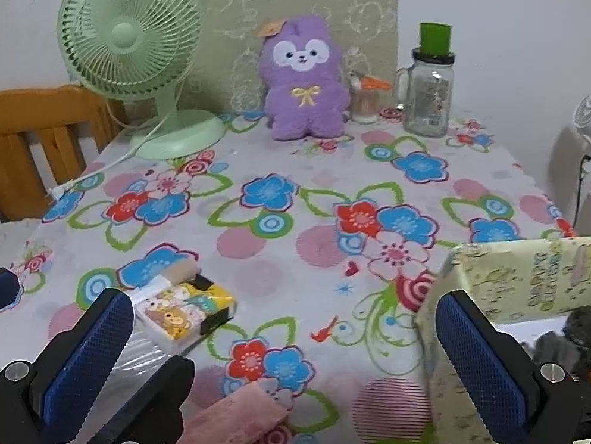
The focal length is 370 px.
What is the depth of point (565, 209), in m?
0.830
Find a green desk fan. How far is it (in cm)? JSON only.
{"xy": [132, 15], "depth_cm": 41.5}
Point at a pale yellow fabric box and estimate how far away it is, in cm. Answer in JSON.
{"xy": [522, 279], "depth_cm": 22.6}
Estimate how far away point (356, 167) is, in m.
0.514
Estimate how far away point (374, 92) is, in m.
0.612
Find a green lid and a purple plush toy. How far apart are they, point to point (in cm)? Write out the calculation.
Green lid: pixel (433, 34), depth ≈ 50.7 cm
Purple plush toy: pixel (301, 64), depth ≈ 57.2 cm
Difference across the image ≈ 21.1 cm
Depth difference = 57.2 − 50.7 = 6.5 cm
Straight-line distance = √(difference across the image² + depth difference²) = √(21.1² + 6.5²) = 22.1 cm
